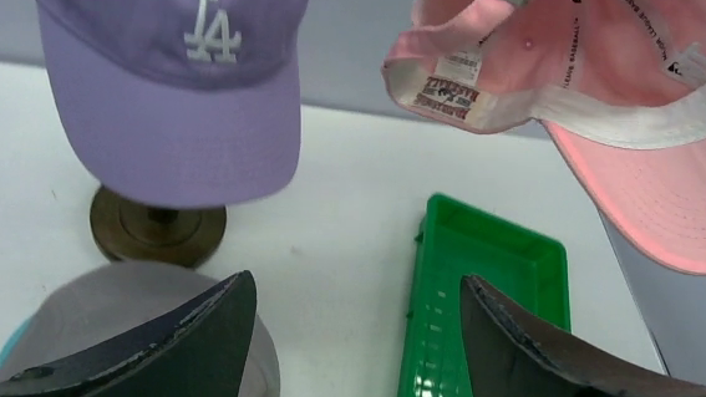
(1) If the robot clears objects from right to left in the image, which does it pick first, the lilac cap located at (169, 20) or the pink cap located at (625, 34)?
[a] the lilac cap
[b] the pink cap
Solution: [b] the pink cap
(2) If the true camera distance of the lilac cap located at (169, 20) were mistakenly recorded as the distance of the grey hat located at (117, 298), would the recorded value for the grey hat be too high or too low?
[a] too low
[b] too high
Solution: [a] too low
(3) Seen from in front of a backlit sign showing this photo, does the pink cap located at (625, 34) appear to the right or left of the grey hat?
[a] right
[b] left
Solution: [a] right
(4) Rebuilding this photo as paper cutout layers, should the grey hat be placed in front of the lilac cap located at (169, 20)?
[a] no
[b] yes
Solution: [a] no
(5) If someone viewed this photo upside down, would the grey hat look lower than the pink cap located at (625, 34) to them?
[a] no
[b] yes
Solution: [a] no
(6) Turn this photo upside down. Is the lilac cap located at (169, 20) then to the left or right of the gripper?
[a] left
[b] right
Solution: [b] right
